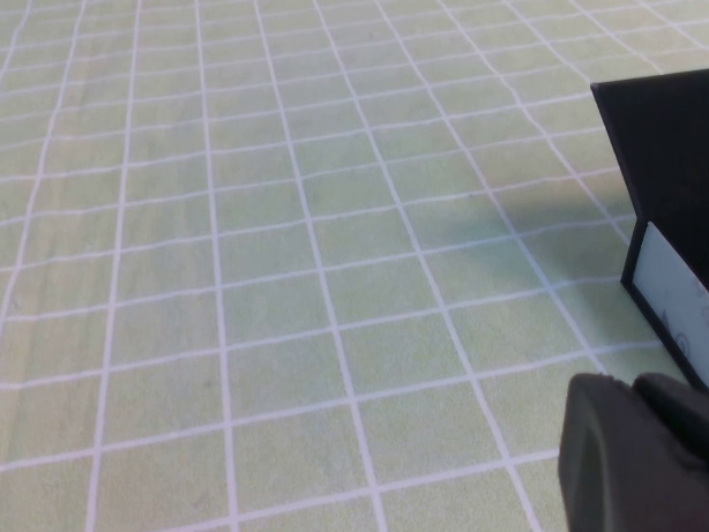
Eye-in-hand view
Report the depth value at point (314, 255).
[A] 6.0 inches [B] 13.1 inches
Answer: B
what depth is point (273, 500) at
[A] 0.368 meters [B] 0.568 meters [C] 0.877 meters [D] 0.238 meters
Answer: D
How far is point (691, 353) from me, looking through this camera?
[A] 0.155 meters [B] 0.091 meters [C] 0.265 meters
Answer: C
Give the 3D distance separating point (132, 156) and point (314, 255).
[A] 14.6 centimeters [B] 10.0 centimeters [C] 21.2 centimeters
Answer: A
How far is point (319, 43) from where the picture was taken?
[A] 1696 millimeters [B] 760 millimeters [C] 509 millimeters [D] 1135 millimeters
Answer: C
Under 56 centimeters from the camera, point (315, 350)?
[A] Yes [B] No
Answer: A
